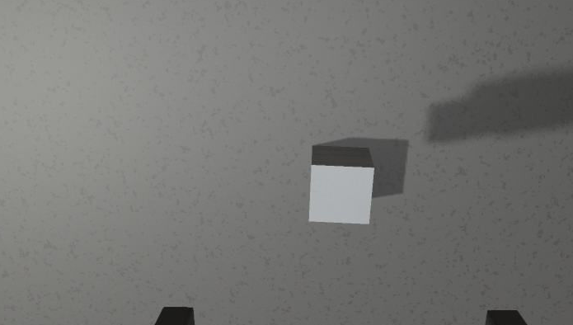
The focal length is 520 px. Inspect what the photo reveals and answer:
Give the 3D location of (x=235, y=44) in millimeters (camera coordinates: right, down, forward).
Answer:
(-27, -63, 280)

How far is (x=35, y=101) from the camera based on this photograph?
29.8 cm

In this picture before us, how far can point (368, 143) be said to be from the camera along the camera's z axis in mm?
294

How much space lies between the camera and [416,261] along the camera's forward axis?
0.32m

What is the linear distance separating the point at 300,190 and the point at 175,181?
7.4 cm

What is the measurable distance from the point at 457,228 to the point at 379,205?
0.163ft

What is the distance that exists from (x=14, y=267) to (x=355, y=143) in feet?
0.76

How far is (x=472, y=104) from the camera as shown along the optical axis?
283mm

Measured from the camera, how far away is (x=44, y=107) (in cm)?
29.9

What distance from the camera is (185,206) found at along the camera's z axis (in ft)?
1.03

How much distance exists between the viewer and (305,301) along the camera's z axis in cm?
33.3

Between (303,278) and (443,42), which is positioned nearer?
(443,42)

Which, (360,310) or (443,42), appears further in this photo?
(360,310)

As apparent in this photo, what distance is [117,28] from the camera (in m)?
0.28

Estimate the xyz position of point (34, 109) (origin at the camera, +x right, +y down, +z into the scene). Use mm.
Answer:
(-143, -30, 299)

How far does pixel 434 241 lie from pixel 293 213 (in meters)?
0.09
